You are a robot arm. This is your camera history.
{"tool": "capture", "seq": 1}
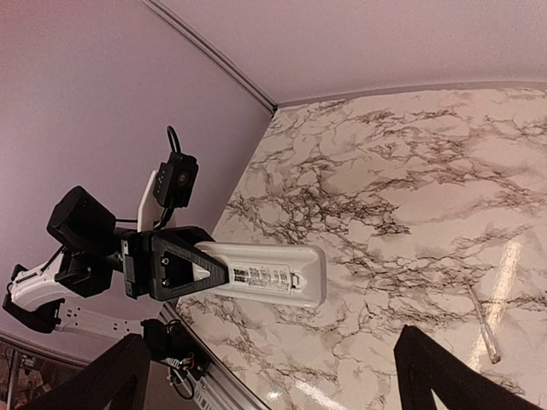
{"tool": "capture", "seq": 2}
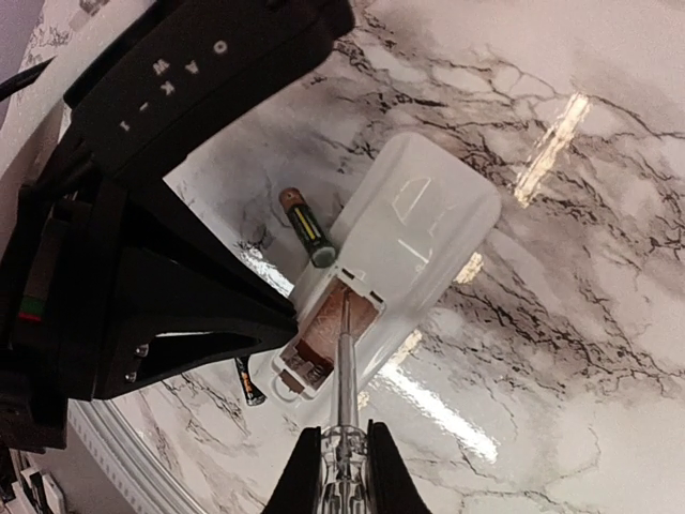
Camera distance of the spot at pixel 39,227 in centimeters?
7.0

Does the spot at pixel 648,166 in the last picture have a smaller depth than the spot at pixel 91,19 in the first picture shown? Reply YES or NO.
YES

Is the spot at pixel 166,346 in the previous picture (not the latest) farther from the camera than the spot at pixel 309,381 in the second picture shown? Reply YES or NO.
YES

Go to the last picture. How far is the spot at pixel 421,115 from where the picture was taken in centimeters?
13.7

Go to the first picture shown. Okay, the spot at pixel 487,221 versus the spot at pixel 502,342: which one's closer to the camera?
spot at pixel 502,342

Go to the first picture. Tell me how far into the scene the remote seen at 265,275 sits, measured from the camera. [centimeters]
22.4

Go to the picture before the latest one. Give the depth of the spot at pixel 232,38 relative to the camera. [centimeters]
74.2

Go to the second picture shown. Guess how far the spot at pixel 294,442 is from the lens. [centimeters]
18.0

